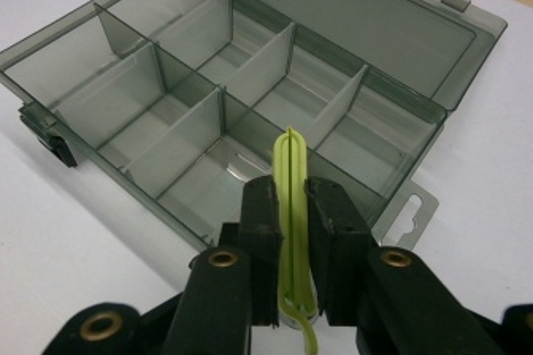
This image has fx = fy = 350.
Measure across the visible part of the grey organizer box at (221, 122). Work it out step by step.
True span: about 21.0 cm
Opposite edges: (26, 122), (441, 122)
Apparent span = 441 - 26 = 415 px
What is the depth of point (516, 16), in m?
0.272
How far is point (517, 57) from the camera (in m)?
0.252
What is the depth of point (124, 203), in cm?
18.4
